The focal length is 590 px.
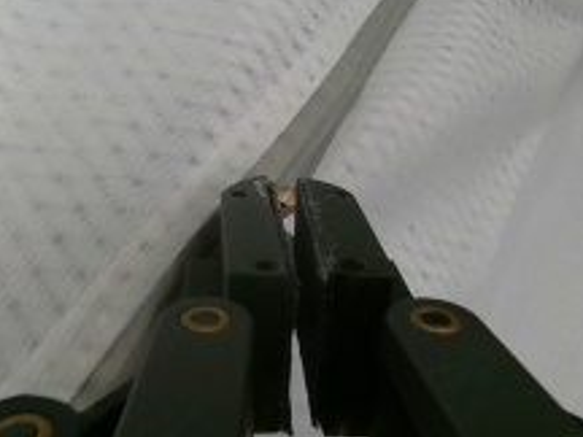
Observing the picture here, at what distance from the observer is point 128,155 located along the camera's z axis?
0.432 ft

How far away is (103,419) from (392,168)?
127 mm

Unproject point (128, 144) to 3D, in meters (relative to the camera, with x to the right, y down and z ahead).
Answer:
(-0.038, -0.017, 0.132)

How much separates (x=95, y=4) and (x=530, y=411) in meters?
0.13

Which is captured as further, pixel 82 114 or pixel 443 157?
pixel 443 157

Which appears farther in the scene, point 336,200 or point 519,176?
point 519,176

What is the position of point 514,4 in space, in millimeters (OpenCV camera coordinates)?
(81, -79, 227)

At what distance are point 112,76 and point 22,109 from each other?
0.075ft

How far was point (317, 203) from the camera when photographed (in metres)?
0.10

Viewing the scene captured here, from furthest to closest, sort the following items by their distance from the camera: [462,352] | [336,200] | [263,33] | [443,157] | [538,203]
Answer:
[538,203], [443,157], [263,33], [336,200], [462,352]

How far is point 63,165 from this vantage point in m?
0.12

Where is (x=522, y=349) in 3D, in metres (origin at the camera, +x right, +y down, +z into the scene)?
(0.074, 0.043, 0.200)

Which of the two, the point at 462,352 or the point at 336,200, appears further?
the point at 336,200

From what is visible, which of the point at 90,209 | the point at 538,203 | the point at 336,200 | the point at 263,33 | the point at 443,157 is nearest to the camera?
the point at 336,200

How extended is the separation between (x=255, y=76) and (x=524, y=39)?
0.12 metres

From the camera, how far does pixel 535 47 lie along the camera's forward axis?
0.749ft

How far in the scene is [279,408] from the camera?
81 millimetres

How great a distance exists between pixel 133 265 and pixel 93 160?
27 mm

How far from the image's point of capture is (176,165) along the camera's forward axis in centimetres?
13.5

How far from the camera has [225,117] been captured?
0.474 ft

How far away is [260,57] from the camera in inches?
6.26

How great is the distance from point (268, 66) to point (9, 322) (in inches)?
3.69

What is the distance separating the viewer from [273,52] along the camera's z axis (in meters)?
0.16
